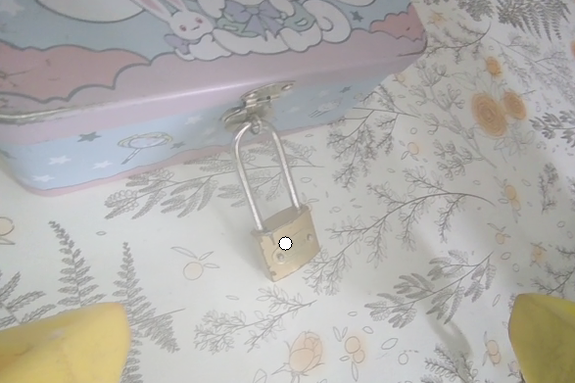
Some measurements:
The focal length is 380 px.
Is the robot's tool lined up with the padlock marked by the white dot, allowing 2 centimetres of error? No.
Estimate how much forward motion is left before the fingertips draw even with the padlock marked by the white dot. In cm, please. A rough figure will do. 7
